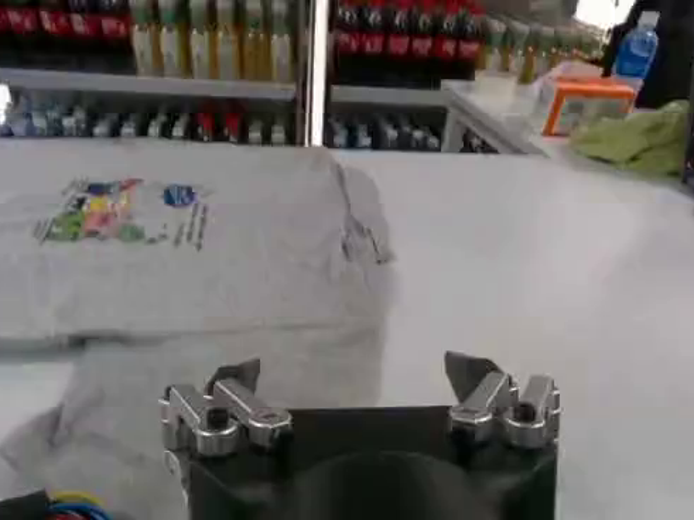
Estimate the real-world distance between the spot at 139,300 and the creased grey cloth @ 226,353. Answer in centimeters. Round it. about 9 centimeters
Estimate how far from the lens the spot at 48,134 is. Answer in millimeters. about 1301 millimeters
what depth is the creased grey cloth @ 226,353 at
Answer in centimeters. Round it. about 30 centimeters
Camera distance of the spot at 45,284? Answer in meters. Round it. about 0.35 meters
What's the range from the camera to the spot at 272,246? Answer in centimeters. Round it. about 43 centimeters
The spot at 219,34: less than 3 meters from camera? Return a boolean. true
